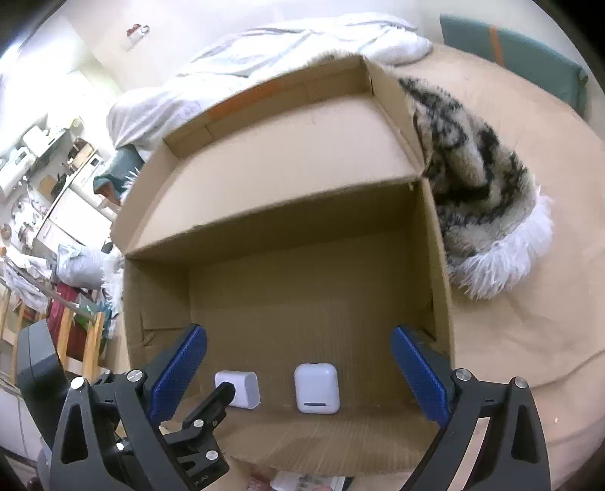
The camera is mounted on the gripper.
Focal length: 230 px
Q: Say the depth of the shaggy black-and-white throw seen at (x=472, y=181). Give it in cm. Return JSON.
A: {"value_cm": 18.2}
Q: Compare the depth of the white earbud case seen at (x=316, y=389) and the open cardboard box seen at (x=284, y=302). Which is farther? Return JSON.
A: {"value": "open cardboard box"}
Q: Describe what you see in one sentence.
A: My gripper, with blue pads on its fingers, is over an open cardboard box holding two small white objects, with a fringed patterned blanket and other bedding around it in a cluttered room.
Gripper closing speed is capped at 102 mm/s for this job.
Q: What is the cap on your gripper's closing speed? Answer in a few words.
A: 102 mm/s
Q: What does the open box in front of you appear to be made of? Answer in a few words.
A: Brown corrugated cardboard
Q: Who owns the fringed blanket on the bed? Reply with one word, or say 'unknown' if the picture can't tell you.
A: Unknown
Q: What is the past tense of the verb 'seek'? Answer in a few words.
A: Sought
